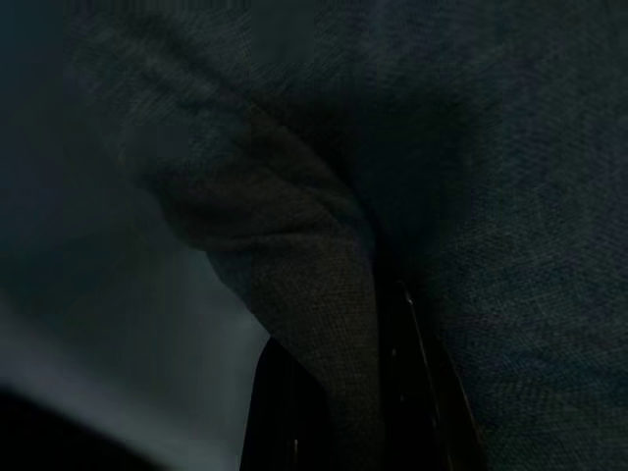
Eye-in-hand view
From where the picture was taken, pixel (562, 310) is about 7.6 cm away.
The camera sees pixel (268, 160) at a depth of 7.5 cm.
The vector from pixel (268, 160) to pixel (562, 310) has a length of 6.3 cm.
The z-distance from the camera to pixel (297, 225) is 6.9 cm.
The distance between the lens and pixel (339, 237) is 7.1 cm.
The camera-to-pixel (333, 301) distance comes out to 6.4 cm.
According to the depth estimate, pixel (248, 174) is 7.3 cm from the camera.
